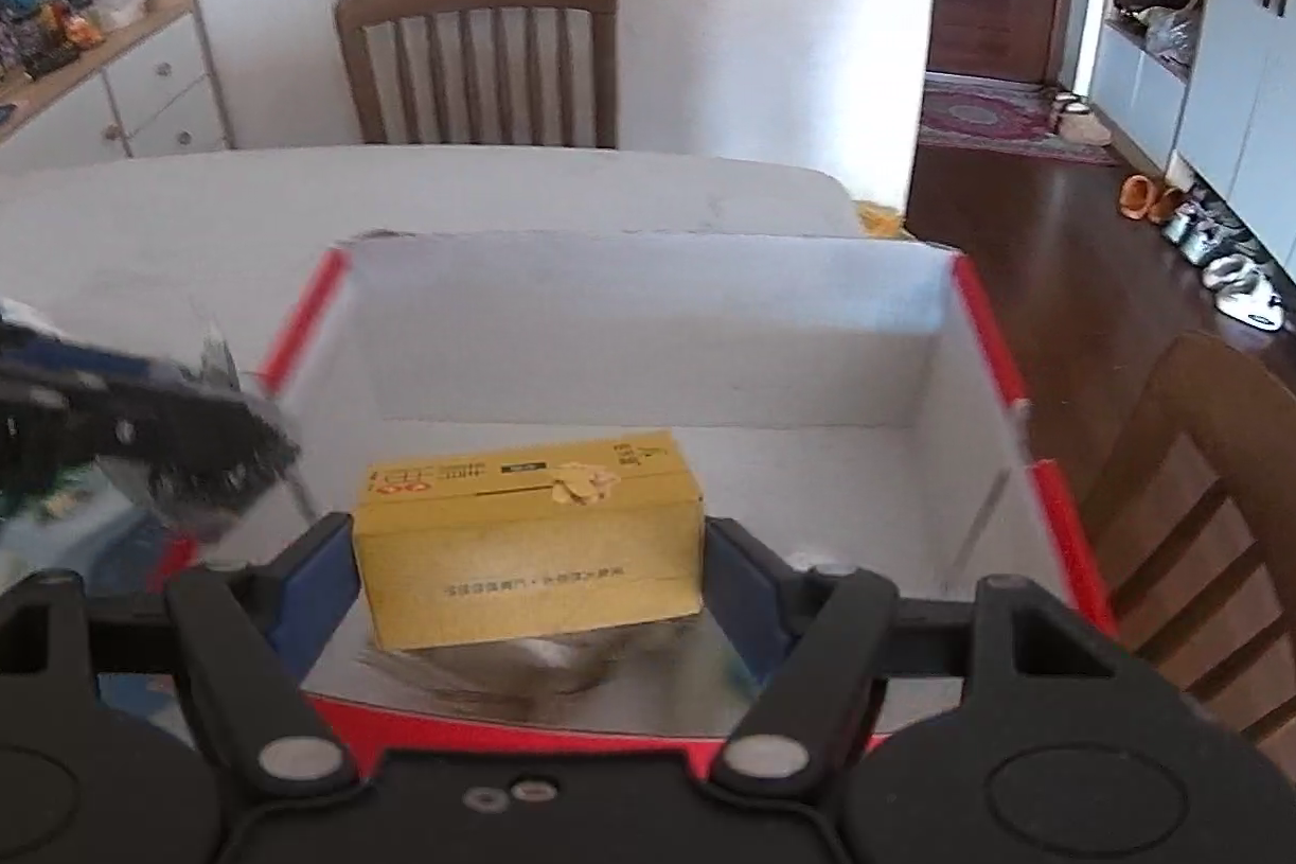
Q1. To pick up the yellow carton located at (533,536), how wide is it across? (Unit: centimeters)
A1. roughly 3.6cm

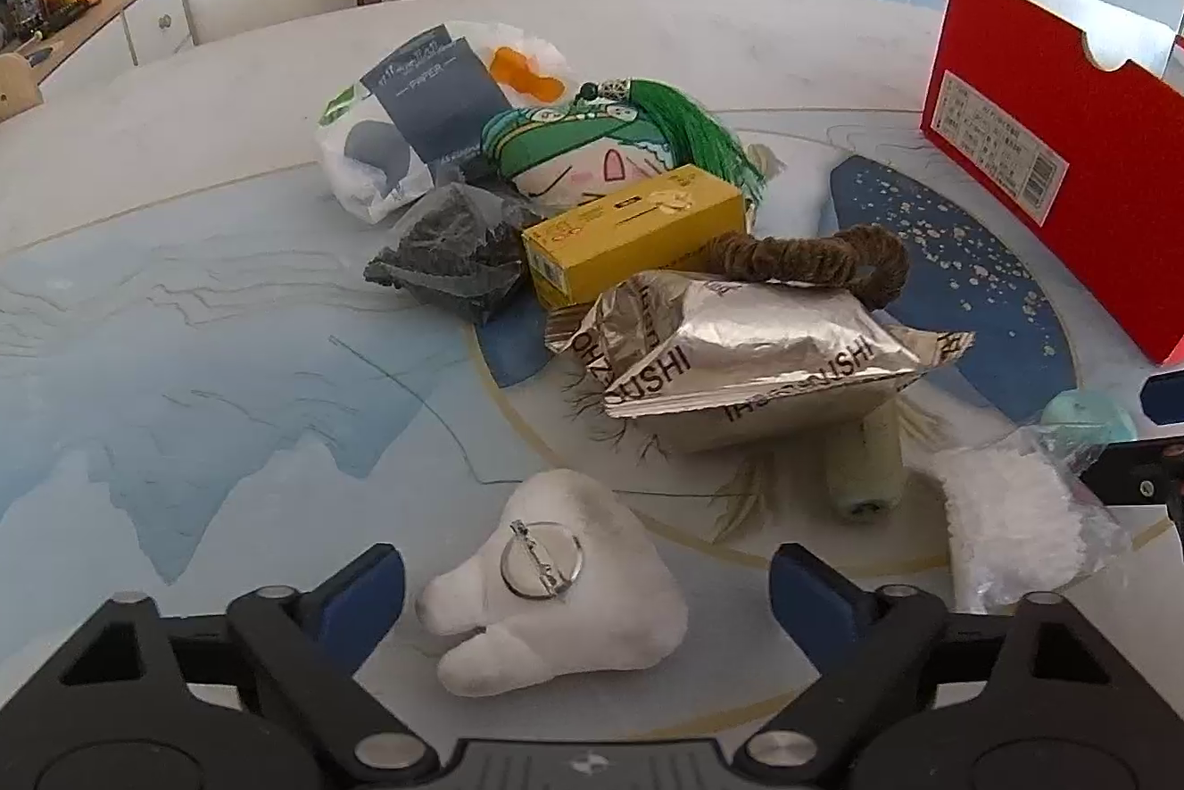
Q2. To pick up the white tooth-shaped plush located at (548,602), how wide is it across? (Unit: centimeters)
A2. roughly 5.7cm

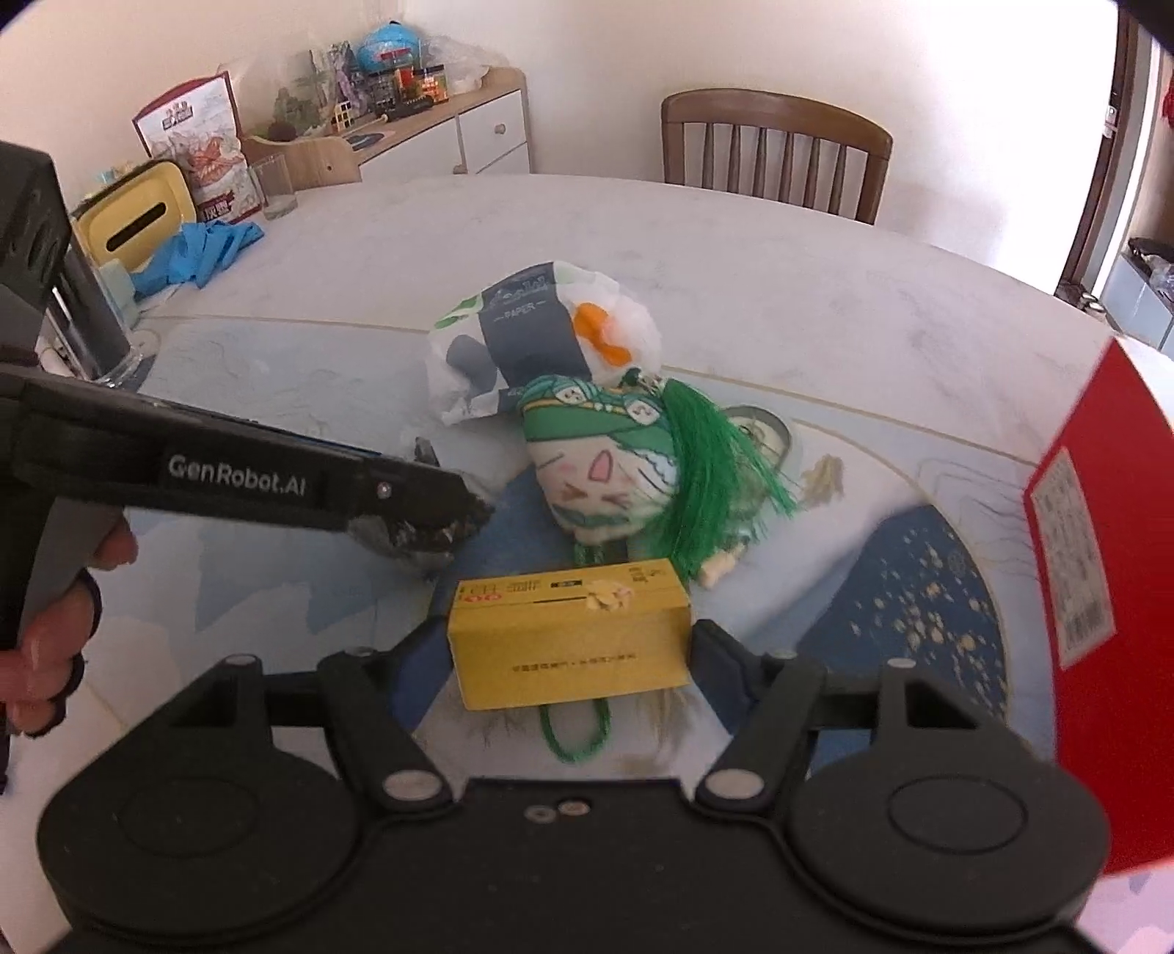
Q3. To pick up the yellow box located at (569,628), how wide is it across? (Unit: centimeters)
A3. roughly 3.6cm

